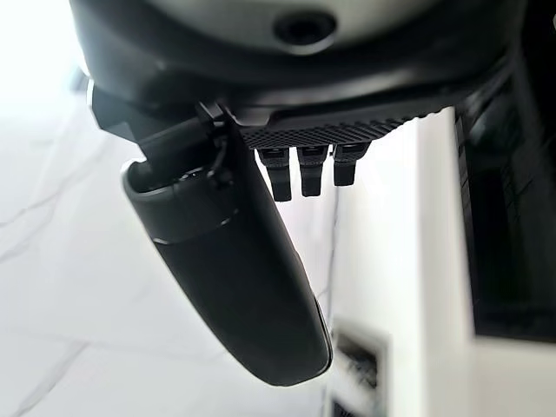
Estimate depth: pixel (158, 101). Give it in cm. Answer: 5.3 cm
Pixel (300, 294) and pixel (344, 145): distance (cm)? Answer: 7.9 cm
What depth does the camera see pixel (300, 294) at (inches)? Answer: 3.2 in
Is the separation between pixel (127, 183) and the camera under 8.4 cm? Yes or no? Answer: Yes
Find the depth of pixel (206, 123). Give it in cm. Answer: 5.7 cm
